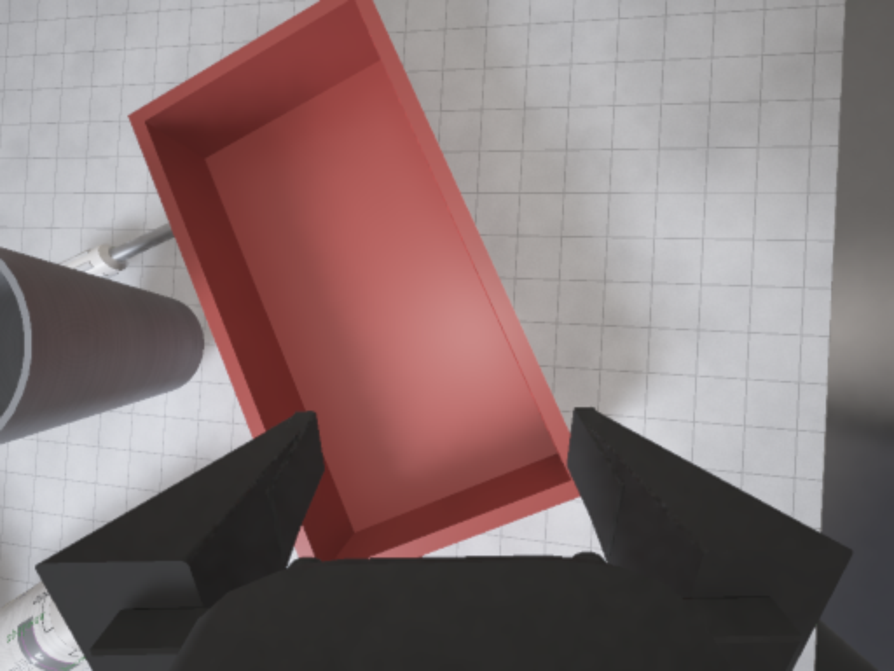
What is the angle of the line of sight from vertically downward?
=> 8 deg
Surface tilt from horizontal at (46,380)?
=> 82 deg
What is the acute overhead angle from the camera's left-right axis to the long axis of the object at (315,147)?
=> 66 deg
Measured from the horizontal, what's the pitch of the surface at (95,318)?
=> 82 deg
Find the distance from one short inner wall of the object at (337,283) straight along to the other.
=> 22.7cm
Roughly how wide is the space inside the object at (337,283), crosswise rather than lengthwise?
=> 11.5cm
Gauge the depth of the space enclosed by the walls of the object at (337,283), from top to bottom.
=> 3.7cm
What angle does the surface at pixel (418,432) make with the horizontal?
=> 0 deg
